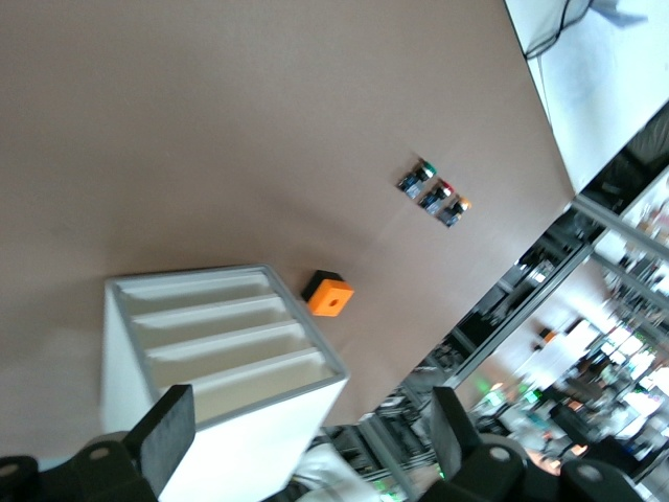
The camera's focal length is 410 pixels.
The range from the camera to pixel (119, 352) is 590 millimeters.
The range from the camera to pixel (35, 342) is 626 millimeters.
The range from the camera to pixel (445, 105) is 794 millimeters.
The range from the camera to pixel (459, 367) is 2224 millimeters.
